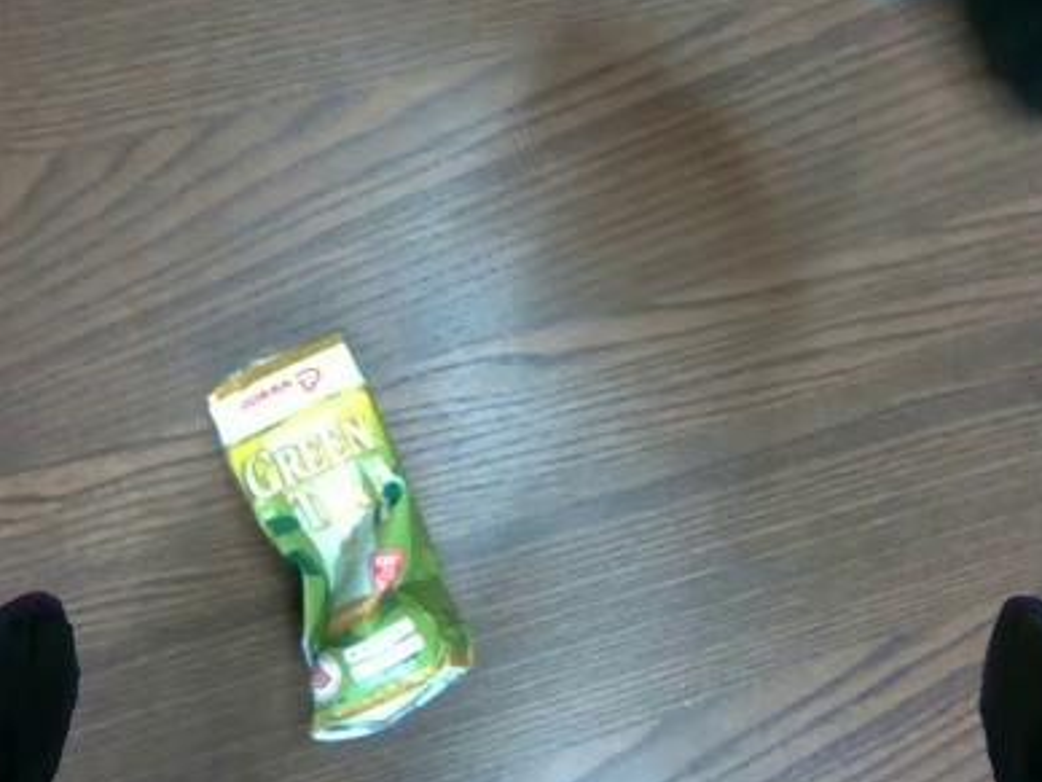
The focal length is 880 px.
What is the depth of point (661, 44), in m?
0.390
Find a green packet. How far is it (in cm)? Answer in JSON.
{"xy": [294, 415], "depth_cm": 30.2}
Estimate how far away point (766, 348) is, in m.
0.376
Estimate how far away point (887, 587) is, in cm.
36.7
